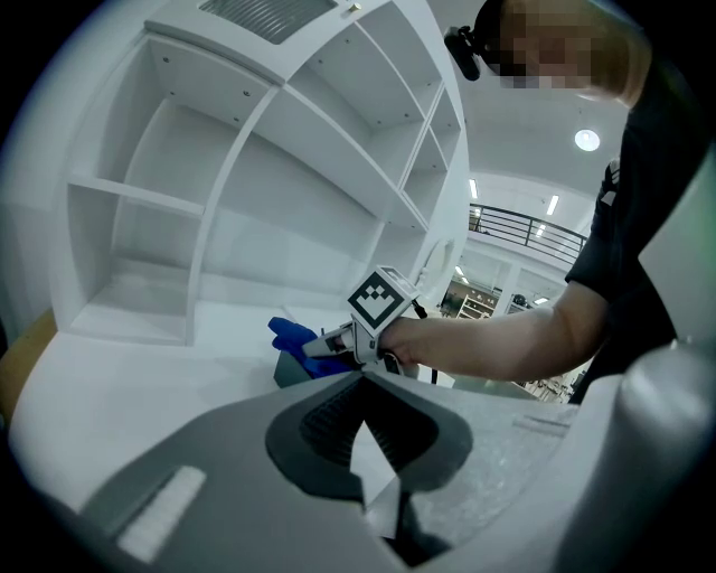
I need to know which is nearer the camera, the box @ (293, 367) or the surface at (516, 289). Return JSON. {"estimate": "box @ (293, 367)"}
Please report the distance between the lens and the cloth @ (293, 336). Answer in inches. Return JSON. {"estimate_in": 10.5}
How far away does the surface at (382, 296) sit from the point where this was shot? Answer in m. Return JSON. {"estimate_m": 0.201}
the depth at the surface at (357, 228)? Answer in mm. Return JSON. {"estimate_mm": 761}
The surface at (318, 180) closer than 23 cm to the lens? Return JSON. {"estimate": false}
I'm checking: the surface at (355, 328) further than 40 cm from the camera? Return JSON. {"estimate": false}
